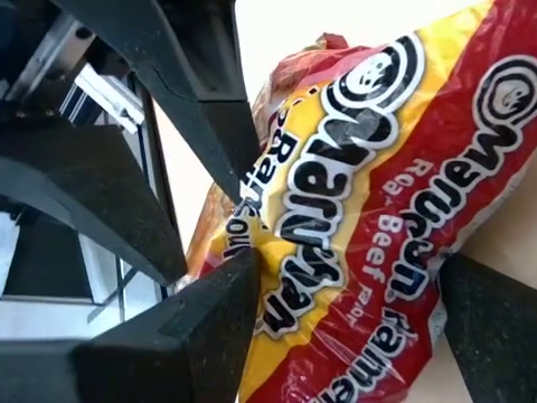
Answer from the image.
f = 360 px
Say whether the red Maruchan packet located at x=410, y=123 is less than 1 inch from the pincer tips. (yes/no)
No.
